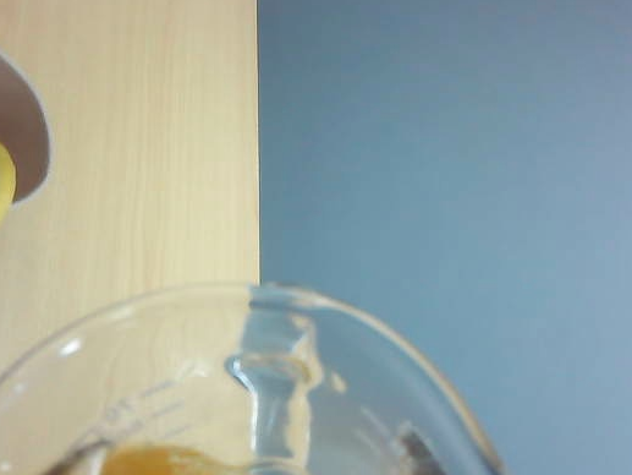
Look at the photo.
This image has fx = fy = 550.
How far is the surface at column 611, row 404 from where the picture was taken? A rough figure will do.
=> About 48 inches
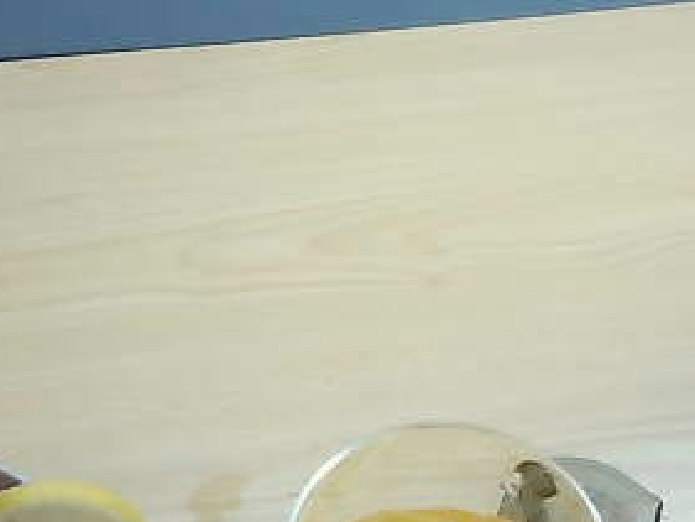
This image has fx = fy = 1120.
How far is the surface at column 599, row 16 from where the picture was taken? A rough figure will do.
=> About 30 inches
